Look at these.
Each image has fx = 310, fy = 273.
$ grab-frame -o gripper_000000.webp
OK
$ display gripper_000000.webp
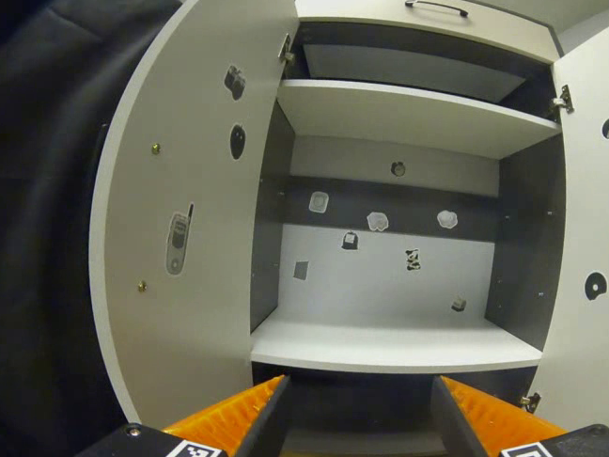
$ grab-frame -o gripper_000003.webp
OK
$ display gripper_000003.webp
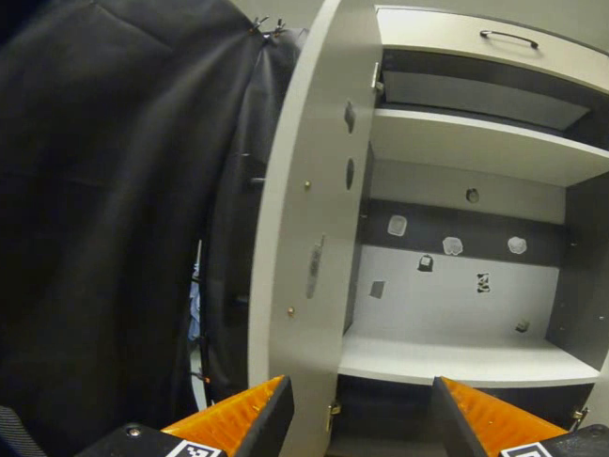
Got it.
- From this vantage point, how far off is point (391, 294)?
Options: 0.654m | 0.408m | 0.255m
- 0.654m
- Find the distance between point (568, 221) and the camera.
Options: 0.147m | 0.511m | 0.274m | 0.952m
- 0.511m
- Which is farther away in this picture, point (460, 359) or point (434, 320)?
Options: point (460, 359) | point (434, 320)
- point (434, 320)
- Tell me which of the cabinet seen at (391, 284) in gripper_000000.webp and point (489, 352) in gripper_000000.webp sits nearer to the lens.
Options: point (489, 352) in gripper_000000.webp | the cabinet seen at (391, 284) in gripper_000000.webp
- point (489, 352) in gripper_000000.webp
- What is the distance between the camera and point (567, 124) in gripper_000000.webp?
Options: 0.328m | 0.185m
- 0.328m
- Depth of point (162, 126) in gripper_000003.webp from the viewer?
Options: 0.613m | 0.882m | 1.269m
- 0.613m
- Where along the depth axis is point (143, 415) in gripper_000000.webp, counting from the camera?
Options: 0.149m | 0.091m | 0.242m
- 0.149m
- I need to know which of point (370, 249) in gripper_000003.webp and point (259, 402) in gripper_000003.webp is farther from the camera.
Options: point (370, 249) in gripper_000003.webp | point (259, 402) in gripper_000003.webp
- point (370, 249) in gripper_000003.webp
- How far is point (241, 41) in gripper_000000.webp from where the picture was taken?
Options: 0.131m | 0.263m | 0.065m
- 0.263m
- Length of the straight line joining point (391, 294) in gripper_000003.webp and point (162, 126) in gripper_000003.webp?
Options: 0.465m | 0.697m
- 0.697m
